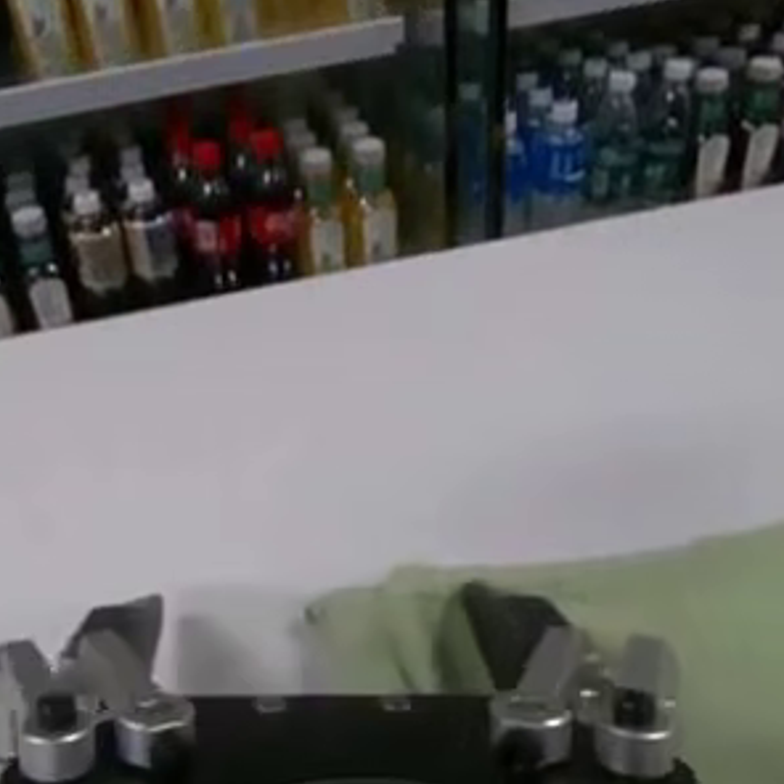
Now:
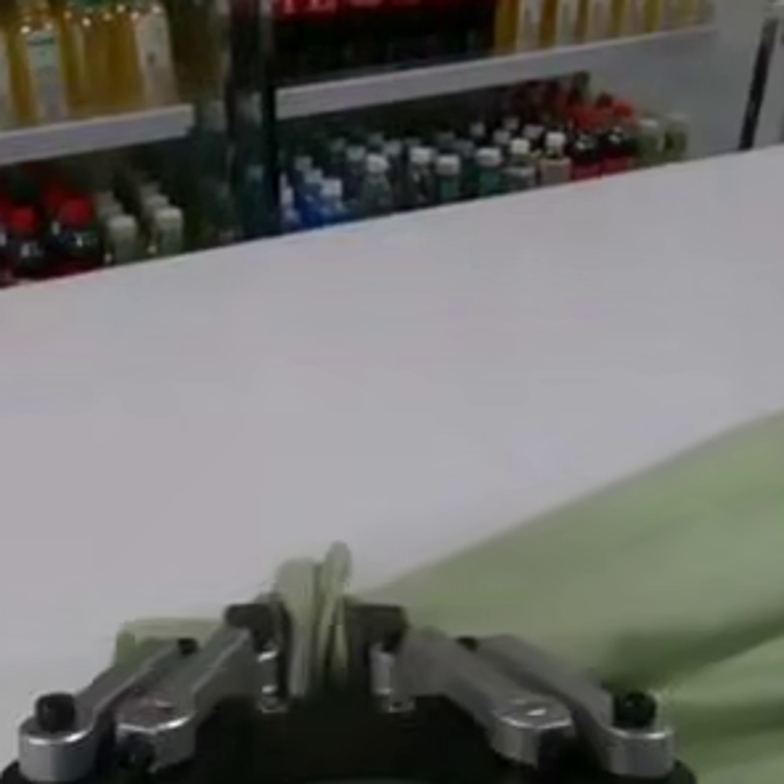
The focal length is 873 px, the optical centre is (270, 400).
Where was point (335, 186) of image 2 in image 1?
[568, 110]
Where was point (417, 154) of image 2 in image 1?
[672, 68]
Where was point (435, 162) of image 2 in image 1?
[695, 77]
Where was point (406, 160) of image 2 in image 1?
[658, 75]
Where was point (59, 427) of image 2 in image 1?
[235, 570]
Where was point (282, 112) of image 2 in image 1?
[512, 22]
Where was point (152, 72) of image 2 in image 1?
out of view
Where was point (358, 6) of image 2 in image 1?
out of view
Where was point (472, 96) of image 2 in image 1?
out of view
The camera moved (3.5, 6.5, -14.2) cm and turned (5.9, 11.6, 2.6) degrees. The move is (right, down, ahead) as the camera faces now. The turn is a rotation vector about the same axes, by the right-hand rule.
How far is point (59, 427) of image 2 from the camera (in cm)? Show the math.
In image 1: (235, 570)
Lens distortion: small
Corrected for the turn = (235, 570) rotated by (-5.9, -11.6, -2.6) degrees = (61, 678)
Disparity in y = 678 - 427 = 251 px
Pixels from centre = 678 - 400 = 278 px
Depth = (focal length * move down - pixels from centre * move ahead) / disparity = (873 * 6.5 - 278 * (-14.2)) / 251 = (5674.5 - (-3947.6)) / 251 = 9622.1 / 251 = 38.3 cm
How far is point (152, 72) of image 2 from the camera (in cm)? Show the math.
In image 1: out of view, so can't triangulate
Depth by eye ~ 116.9 cm
